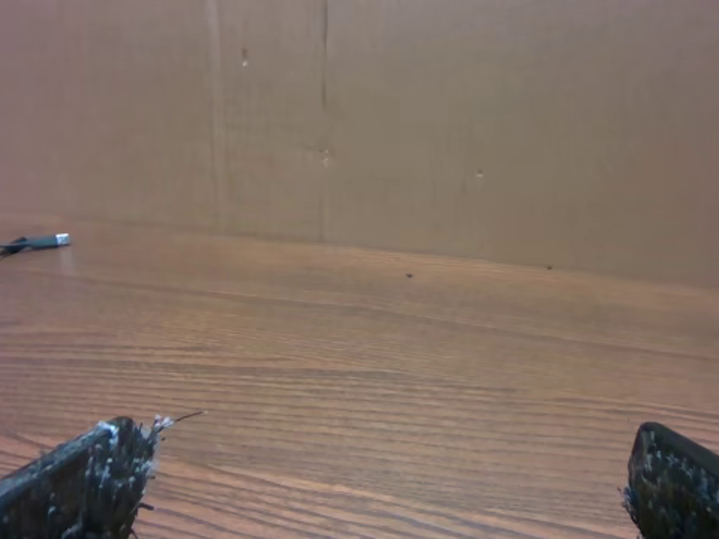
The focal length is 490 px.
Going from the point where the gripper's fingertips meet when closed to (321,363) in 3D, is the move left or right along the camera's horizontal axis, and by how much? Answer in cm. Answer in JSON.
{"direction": "left", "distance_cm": 3.9}

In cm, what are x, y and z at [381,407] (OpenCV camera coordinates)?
(1.7, 10.6, 37.1)

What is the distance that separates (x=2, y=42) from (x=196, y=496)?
0.65 m

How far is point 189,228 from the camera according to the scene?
0.69 meters

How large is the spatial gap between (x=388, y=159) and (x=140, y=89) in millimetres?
326

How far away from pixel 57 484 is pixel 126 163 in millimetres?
681

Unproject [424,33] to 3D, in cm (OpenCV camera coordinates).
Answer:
(7.3, -26.3, 53.4)

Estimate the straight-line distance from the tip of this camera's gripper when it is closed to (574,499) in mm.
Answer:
264

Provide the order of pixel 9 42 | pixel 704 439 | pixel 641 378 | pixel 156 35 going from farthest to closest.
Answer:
pixel 9 42
pixel 156 35
pixel 641 378
pixel 704 439

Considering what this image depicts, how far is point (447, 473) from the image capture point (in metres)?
0.32

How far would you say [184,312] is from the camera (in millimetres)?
495

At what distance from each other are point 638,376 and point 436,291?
0.22 metres

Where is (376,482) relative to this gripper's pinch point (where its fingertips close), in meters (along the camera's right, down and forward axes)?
(0.004, 0.102, 0.215)

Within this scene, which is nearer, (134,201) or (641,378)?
(641,378)

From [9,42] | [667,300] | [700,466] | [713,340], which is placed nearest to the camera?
[700,466]

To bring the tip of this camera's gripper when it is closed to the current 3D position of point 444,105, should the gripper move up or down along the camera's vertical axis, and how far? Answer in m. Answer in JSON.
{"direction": "up", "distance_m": 0.225}

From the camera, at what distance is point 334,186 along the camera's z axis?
0.62 m

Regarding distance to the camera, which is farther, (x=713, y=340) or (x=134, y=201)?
(x=134, y=201)

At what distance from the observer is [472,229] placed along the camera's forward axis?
609 mm

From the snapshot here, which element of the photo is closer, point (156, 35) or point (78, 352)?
point (78, 352)

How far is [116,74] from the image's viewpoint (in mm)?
627

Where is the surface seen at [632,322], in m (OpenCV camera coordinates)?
(0.287, 0.056, 0.487)

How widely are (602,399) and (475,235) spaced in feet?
0.91

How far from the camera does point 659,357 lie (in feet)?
1.42

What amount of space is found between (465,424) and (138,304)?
1.129 feet

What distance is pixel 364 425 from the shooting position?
13.97 inches

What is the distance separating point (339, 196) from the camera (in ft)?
2.06
